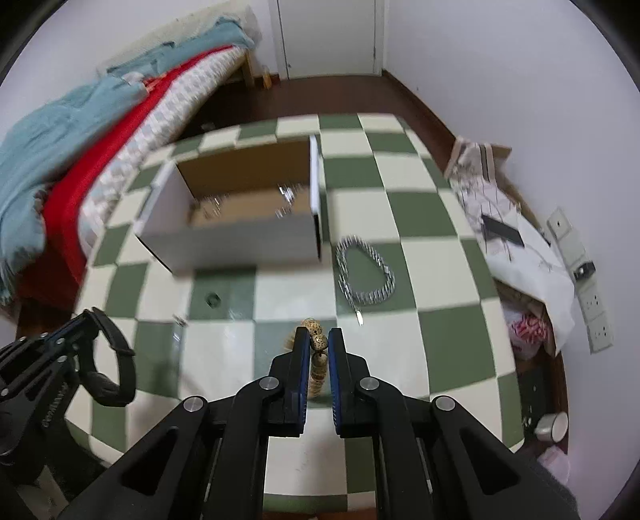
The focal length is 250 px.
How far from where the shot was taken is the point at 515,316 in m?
0.487

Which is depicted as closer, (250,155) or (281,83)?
(250,155)

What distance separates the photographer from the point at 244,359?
204 mm

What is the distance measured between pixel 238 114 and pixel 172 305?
165.8cm

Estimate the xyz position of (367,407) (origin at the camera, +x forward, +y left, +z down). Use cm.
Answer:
(6.7, -1.5, 4.2)

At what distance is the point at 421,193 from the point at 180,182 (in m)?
0.315

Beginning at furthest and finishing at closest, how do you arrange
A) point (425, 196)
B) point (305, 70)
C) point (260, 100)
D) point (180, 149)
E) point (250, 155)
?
1. point (305, 70)
2. point (260, 100)
3. point (180, 149)
4. point (425, 196)
5. point (250, 155)

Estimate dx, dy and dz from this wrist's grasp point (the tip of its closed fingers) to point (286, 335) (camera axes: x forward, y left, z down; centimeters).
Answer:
(8.5, 3.0, 2.0)

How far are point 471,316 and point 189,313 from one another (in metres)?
0.288

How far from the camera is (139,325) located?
0.731 feet

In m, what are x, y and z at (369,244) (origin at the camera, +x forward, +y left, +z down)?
(0.257, -0.054, -0.029)

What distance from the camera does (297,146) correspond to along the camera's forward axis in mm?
257

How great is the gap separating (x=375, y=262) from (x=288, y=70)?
2.316m

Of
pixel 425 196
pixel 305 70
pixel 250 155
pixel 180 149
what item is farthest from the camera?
pixel 305 70

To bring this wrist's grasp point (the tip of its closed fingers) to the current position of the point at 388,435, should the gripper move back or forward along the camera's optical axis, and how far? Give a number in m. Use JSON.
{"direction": "back", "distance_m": 0.079}

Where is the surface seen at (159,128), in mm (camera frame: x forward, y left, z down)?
(509, 457, -412)

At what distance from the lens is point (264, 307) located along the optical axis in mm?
229

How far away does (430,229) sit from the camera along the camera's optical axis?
0.263m

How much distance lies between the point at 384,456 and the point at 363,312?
179 mm

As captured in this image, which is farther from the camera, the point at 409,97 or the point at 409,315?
the point at 409,97

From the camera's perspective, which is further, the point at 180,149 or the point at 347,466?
the point at 180,149

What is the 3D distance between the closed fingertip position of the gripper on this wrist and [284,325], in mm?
96

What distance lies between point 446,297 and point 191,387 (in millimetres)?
262

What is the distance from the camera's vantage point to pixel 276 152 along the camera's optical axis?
0.863 ft

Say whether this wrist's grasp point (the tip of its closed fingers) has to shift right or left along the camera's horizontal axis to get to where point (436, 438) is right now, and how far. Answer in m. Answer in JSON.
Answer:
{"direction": "right", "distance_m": 0.031}

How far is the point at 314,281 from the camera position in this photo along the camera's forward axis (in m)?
0.239

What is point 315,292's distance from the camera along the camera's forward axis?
23.3 cm
